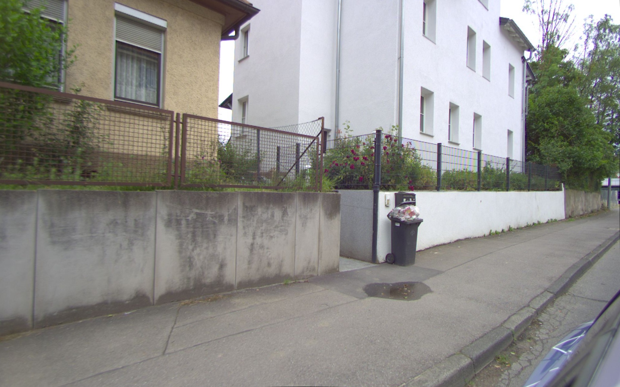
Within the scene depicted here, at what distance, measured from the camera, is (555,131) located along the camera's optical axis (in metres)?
17.5

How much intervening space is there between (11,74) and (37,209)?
1.72 m

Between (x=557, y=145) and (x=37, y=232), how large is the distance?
1993 centimetres

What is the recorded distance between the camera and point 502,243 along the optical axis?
812 centimetres

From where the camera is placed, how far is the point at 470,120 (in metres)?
11.7

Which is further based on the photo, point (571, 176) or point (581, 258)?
point (571, 176)

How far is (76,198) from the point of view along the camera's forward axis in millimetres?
3006

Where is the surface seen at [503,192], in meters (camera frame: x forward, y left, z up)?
(10.48, -6.46, -0.09)

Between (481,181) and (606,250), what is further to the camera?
(481,181)

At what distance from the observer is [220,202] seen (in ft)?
13.1

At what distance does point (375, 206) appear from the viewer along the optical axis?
20.7ft

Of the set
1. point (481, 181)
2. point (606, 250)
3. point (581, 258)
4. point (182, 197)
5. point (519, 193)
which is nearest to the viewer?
point (182, 197)

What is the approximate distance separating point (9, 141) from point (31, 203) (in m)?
1.76

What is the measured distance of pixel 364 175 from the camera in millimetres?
7607

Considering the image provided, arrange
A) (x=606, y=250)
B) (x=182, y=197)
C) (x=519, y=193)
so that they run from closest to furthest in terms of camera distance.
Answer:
(x=182, y=197) < (x=606, y=250) < (x=519, y=193)

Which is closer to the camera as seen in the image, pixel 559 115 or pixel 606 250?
pixel 606 250

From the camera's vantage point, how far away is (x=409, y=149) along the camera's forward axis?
764 cm

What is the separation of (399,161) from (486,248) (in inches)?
110

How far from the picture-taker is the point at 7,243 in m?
2.71

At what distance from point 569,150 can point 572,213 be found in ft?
10.5

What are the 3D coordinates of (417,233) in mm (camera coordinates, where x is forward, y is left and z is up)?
(5995, -2077, -796)

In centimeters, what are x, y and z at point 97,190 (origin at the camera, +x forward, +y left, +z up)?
(311, 202, -1)

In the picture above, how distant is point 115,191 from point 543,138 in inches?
833
